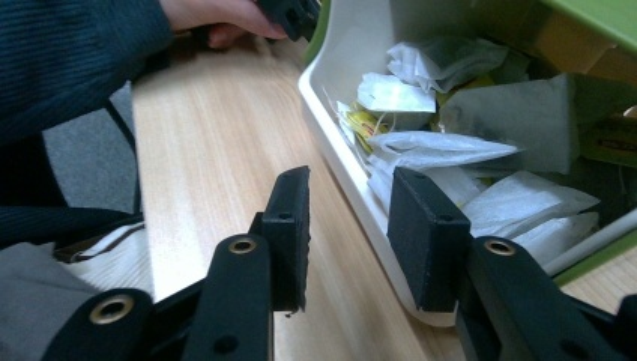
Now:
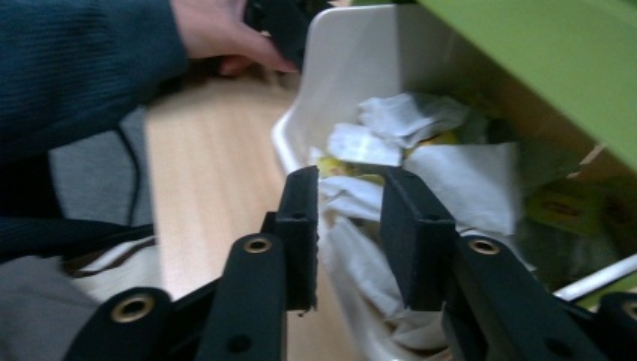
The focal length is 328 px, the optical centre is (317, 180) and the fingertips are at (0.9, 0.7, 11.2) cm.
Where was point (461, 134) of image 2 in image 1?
[499, 77]
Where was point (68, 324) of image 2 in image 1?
[59, 308]
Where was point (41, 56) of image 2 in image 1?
[13, 31]
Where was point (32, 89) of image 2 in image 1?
[8, 67]
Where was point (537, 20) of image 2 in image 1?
out of view
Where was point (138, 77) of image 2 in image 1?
[119, 51]
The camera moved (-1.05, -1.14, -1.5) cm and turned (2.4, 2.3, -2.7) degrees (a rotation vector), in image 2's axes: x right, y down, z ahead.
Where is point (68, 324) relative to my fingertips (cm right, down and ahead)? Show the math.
Match in image 1: (59, 308)
Lens distortion: small
Without the rotation = (59, 308) rotated by (-2.4, -2.3, 2.7) degrees = (26, 315)
Disparity in x = 26 - 68 = -42 px
Pixels from centre = 26 - 317 = -291 px
Depth = (focal length * move right - pixels from centre * move ahead) / disparity = (328 * (-1.05) - (-291) * (-1.5)) / (-42) = (-344.4 - 436.5) / (-42) = -780.9 / (-42) = 18.6 cm
Right of the camera ≈ -14.3 cm
Down from the camera ≈ 8.3 cm
Offset = (right, down, depth) - fingertips = (-14.3, 8.3, 18.6) - (0.9, 0.7, 11.2) = (-15.2, 7.6, 7.4) cm
If I closed now, would that point be between the fingertips? no
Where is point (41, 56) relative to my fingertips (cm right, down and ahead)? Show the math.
Match in image 1: (13, 31)
Lens distortion: small
Without the rotation = (13, 31) rotated by (-2.4, -2.3, 2.7) degrees = (1, 27)
Disparity in x = 1 - 41 = -40 px
Pixels from centre = 1 - 317 = -316 px
Depth = (focal length * move right - pixels from centre * move ahead) / disparity = (328 * (-1.05) - (-316) * (-1.5)) / (-40) = (-344.4 - 474) / (-40) = -818.4 / (-40) = 20.5 cm
Right of the camera ≈ -17.5 cm
Down from the camera ≈ -7.8 cm
Offset = (right, down, depth) - fingertips = (-17.5, -7.8, 20.5) - (0.9, 0.7, 11.2) = (-18.4, -8.5, 9.3) cm
If I closed now, would that point be between the fingertips? no
